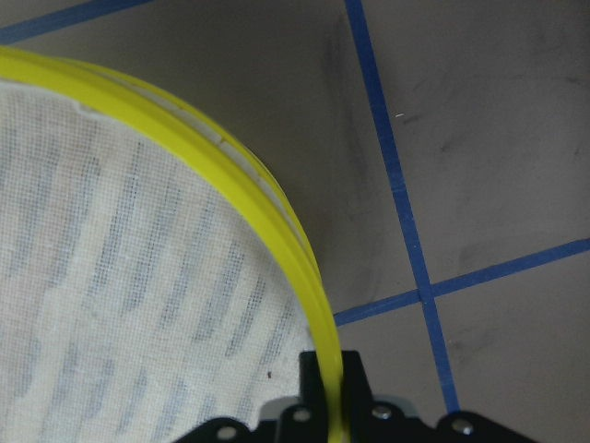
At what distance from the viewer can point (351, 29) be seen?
0.266 m

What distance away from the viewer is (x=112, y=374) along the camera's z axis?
0.554 feet

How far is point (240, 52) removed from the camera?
26.4cm

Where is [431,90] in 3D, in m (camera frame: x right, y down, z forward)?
(0.085, -0.083, 0.276)

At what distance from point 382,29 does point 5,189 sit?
22.3 cm

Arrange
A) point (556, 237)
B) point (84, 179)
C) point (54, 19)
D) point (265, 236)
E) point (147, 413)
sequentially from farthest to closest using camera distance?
1. point (556, 237)
2. point (54, 19)
3. point (147, 413)
4. point (84, 179)
5. point (265, 236)

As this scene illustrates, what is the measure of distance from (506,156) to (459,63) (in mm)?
70

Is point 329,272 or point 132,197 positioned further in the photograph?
point 329,272

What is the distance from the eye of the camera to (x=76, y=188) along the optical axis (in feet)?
0.489

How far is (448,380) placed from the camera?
31.4 centimetres

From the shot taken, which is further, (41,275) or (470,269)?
(470,269)

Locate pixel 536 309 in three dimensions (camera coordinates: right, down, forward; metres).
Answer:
(0.172, 0.066, 0.308)

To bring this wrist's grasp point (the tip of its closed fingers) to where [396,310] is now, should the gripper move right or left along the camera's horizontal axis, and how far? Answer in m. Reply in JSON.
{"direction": "right", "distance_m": 0.057}

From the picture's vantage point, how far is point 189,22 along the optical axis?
0.851ft

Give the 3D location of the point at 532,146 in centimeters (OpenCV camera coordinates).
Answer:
(15.6, -4.9, 28.6)

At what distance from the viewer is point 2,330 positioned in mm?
160

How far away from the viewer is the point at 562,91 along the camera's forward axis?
281 mm

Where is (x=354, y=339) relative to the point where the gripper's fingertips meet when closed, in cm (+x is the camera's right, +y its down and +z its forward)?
(2.8, 2.6, 14.4)

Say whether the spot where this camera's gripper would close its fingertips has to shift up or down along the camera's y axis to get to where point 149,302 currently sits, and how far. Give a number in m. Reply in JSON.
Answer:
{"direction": "up", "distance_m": 0.028}

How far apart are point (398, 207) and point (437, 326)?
0.092 m

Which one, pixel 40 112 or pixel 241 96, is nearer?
pixel 40 112

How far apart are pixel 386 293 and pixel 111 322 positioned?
0.624ft

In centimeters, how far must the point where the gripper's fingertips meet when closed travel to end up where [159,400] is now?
6.9

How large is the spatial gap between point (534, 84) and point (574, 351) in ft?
0.648

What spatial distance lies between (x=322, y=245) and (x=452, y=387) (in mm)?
147

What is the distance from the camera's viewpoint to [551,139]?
286 mm

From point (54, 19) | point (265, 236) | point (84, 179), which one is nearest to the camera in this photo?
point (265, 236)
